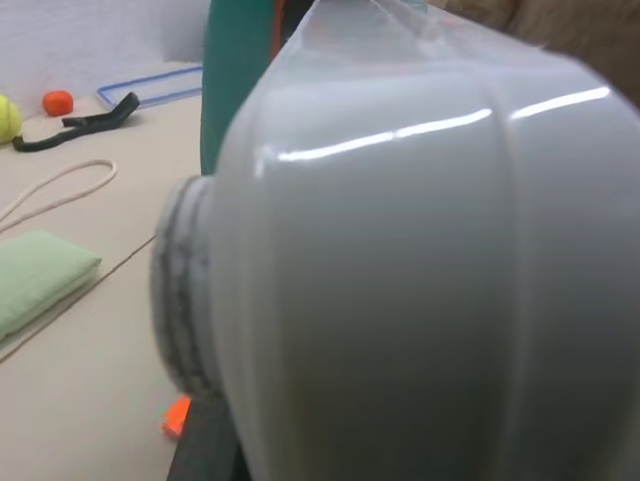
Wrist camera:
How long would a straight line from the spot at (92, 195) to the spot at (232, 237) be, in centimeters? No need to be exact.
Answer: 42 cm.
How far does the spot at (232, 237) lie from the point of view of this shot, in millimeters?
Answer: 61 mm.
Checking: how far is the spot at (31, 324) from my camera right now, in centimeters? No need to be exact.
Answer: 28 cm.
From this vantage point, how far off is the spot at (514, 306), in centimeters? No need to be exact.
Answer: 6 cm.
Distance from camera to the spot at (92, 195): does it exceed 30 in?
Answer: Nope.
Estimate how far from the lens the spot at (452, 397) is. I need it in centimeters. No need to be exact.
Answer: 6 cm.
